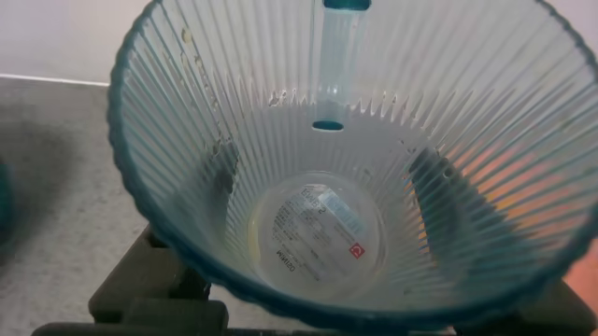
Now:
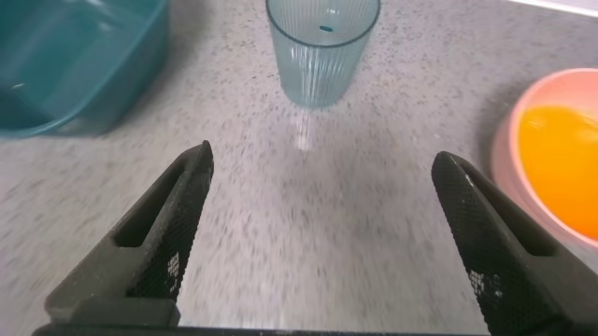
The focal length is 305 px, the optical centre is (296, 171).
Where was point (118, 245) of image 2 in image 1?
on the gripper
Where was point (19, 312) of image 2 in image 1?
out of view
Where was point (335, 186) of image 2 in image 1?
out of view
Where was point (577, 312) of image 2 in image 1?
on the gripper
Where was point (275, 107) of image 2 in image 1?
hidden
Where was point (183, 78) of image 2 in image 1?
[35, 250]
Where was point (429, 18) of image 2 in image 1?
hidden
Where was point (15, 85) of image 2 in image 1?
out of view
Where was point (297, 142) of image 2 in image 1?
hidden
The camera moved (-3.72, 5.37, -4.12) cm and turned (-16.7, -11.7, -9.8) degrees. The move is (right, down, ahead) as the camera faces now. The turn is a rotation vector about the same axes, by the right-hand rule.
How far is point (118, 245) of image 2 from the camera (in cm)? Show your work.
Same point in image 1: it moves with the camera, so can't triangulate
Depth ≈ 7.7 cm
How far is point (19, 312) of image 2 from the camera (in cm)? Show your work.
Same point in image 1: out of view, so can't triangulate
Depth ≈ 26.1 cm
